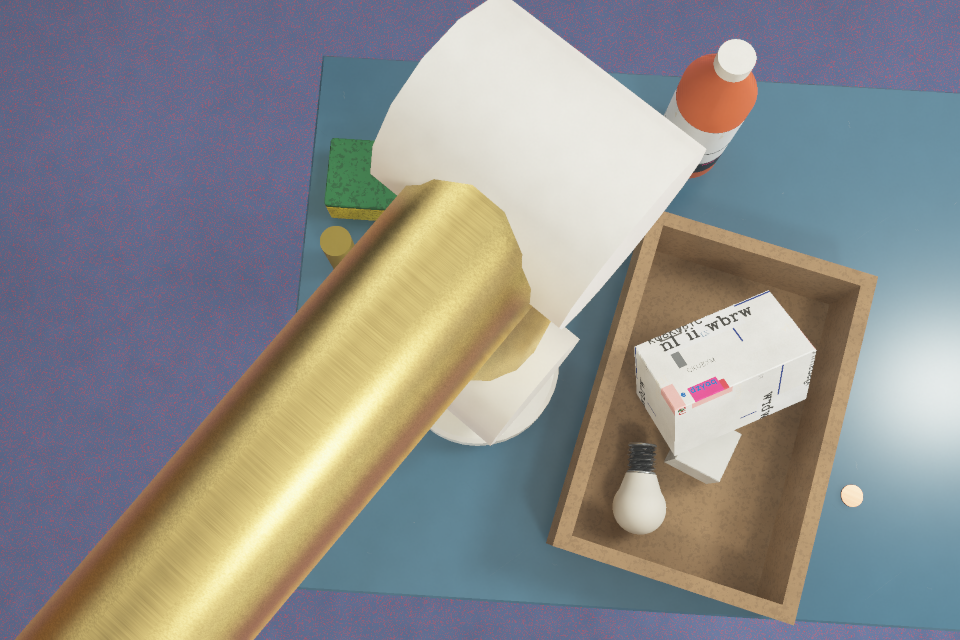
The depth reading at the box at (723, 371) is 0.729 meters.
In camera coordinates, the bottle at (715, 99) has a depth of 0.751 meters.
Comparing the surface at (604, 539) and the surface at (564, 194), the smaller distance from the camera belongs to the surface at (564, 194).
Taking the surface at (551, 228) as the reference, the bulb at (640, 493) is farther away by 0.384 meters.
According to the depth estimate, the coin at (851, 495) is 0.828 meters from the camera.
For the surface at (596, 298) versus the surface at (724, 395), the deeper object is the surface at (596, 298).
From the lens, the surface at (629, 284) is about 0.802 meters away.
